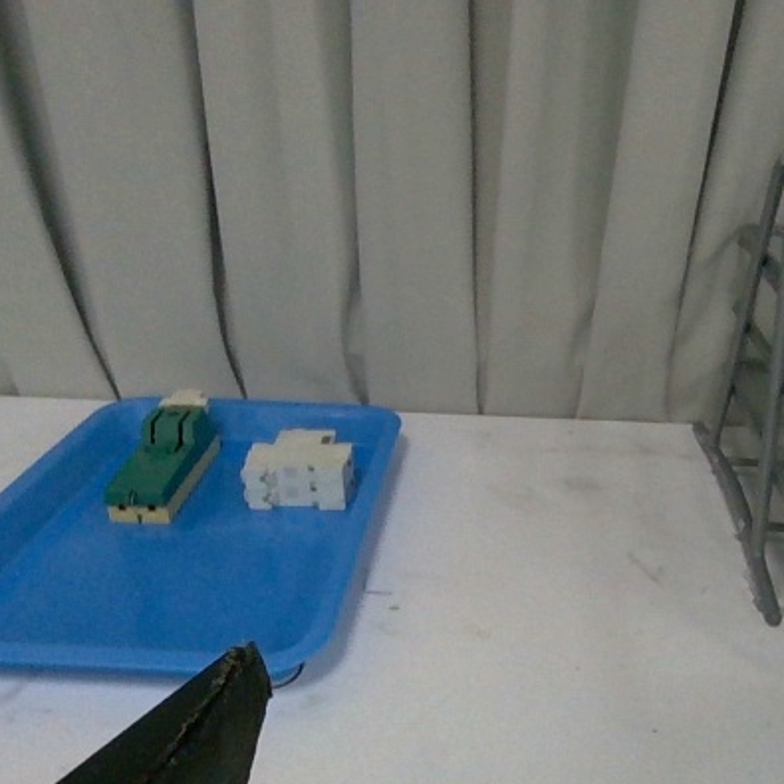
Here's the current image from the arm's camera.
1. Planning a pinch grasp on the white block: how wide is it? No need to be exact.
8cm
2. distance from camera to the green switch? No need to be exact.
60cm
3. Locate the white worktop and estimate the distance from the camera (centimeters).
(544, 657), 48cm
